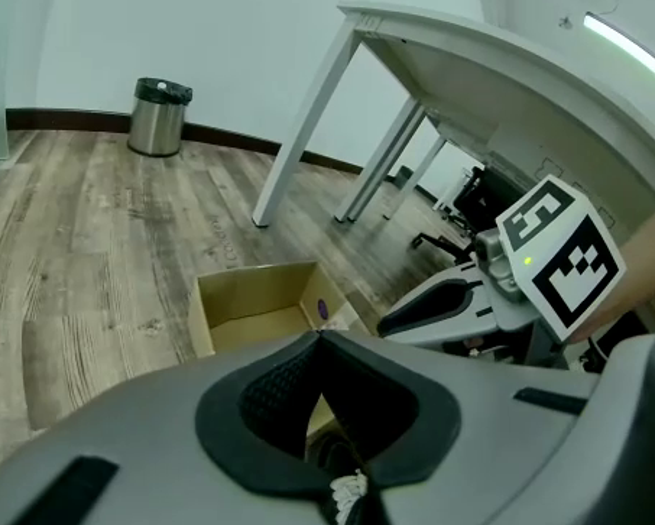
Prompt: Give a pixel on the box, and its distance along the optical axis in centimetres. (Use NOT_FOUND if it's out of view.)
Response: (260, 302), 48.6 centimeters

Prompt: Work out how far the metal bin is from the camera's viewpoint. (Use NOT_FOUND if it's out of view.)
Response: 58.7 centimeters

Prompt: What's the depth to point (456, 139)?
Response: 85.2 centimeters

